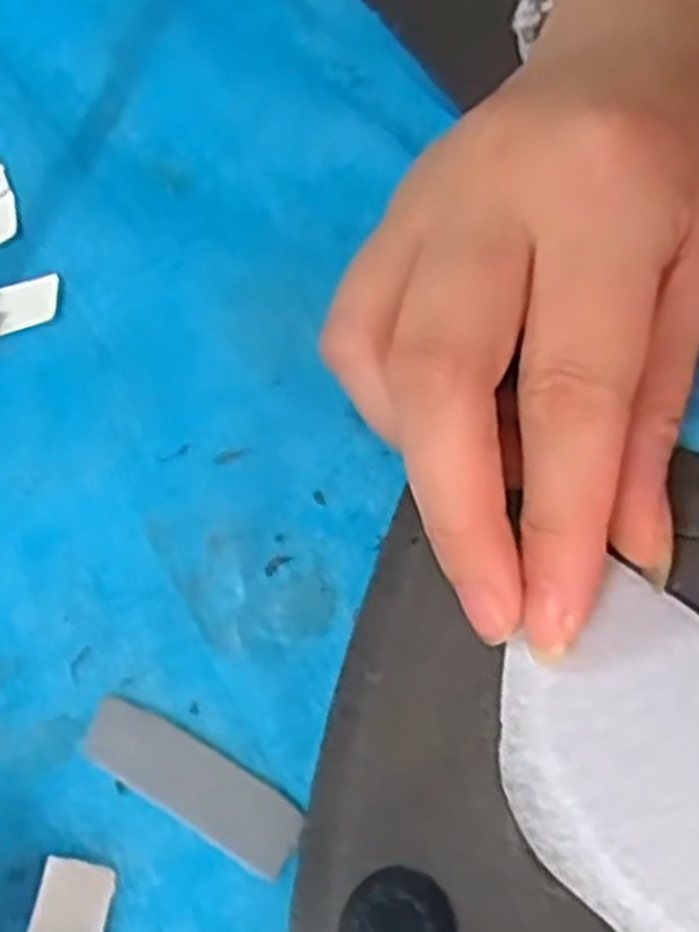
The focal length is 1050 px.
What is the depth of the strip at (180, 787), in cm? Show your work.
Edges: (94, 712), (295, 848)
Real span ≈ 4.6 cm
Apparent span = √((295 − 94)² + (848 − 712)²) = 243 px
Depth = focal length × real span ÷ apparent span = 1050 × 4.6 ÷ 243 = 19.9 cm
